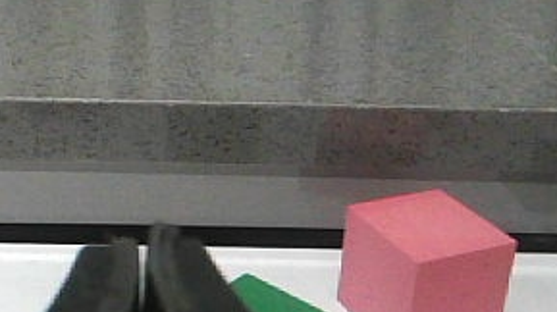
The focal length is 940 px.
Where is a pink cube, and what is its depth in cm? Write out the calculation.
Pixel: (428, 262)
Edge pixels: (342, 267), (507, 284)
Size in pixels = √((507 - 342)² + (284 - 267)²) = 166 px
Physical size ≈ 8.3 cm
Distance = focal length × physical size / size in pixels = 940 × 8.3 / 166 = 47.0 cm
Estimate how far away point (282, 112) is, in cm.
54.6
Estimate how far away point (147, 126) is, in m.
0.55
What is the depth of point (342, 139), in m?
0.55
